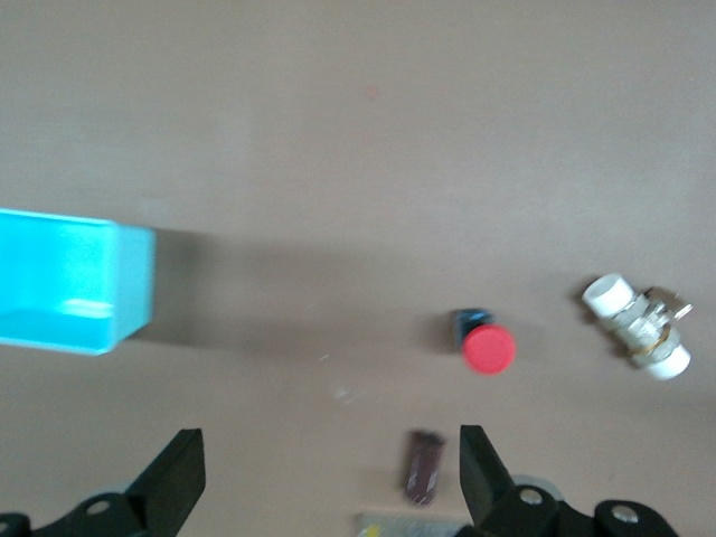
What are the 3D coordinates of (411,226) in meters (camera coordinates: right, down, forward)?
(0.046, -0.043, 0.401)

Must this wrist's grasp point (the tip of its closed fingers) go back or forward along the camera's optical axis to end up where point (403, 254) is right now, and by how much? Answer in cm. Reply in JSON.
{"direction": "forward", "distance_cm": 24.0}

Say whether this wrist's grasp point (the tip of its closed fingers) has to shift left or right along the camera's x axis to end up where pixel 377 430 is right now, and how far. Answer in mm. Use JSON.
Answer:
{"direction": "right", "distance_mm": 26}

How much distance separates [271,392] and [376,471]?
5.19 inches

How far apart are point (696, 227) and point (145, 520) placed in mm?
465

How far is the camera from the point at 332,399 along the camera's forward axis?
0.425 metres

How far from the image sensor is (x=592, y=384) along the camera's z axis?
0.411 meters

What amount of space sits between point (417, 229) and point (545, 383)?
7.54 inches

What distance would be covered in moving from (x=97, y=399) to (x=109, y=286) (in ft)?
0.543

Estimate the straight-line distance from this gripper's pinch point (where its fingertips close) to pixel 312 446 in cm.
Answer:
29.2

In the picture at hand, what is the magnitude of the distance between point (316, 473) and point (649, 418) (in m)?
0.329

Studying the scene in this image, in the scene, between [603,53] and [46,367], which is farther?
[46,367]

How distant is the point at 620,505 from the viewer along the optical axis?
99mm

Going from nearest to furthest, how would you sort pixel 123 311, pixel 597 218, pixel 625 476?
pixel 123 311 < pixel 597 218 < pixel 625 476

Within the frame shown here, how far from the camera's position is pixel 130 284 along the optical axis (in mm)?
377

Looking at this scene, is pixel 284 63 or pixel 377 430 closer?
pixel 284 63

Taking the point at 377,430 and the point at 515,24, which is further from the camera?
the point at 377,430

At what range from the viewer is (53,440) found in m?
0.446

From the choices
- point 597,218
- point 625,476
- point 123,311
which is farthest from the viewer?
point 625,476

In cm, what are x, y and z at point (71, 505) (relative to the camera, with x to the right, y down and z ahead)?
(-30.6, 24.4, 45.3)

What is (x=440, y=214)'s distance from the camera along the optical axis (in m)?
0.398

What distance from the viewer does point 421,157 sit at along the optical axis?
0.392 meters

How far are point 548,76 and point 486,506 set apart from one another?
376 millimetres

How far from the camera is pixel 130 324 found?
38.4 cm

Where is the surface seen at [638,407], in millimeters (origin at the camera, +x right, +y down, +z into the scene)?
(266, 129, 413)

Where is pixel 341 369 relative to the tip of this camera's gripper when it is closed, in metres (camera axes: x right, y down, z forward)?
(-0.009, 0.031, 0.257)

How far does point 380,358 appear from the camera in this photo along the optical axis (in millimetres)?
418
